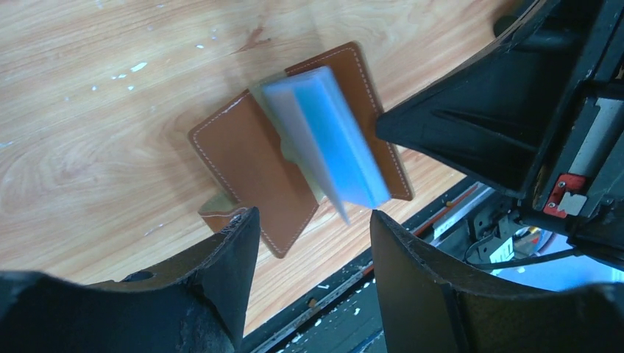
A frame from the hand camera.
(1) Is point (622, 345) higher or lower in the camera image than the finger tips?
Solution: Lower
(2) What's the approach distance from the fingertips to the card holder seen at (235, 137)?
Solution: 2.6 in
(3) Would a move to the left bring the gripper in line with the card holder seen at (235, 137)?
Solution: Yep
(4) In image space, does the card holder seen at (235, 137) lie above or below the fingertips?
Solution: Above
